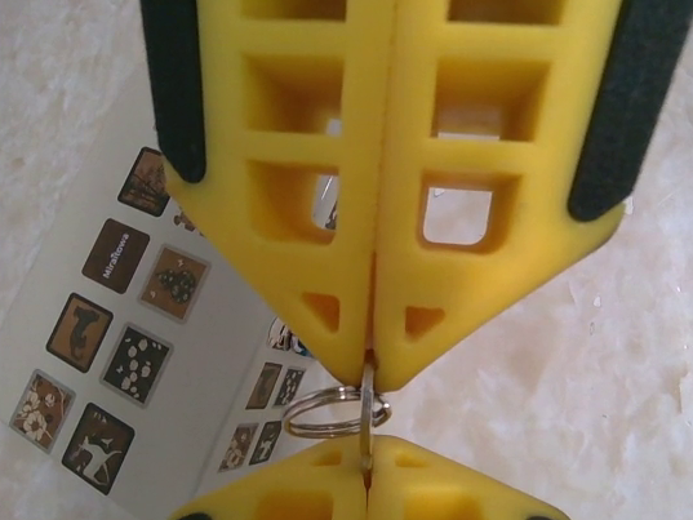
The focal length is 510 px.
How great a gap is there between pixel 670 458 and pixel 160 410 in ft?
0.913

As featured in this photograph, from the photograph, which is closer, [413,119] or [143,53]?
[413,119]

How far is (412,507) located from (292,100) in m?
0.059

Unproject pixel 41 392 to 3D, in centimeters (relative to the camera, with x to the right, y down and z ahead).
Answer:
(-18.3, 8.0, 30.7)

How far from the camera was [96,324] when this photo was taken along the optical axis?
1.004 ft

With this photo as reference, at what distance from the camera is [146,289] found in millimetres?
301

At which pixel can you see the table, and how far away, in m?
[644,390], 0.275 m

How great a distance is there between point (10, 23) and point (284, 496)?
26.04 inches

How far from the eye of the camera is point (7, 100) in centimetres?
52.5

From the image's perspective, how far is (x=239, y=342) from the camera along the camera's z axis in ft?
0.896

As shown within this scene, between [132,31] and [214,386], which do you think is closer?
[214,386]

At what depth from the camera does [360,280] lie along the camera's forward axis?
64 mm

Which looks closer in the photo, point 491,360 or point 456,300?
point 456,300

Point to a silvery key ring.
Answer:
(291, 417)

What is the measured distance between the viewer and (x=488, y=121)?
0.242 feet

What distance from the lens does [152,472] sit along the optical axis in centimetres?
27.0

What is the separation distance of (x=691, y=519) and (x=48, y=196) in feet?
1.763

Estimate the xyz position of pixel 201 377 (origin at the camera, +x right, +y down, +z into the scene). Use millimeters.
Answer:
(-78, 64, 275)

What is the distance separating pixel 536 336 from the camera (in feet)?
0.989
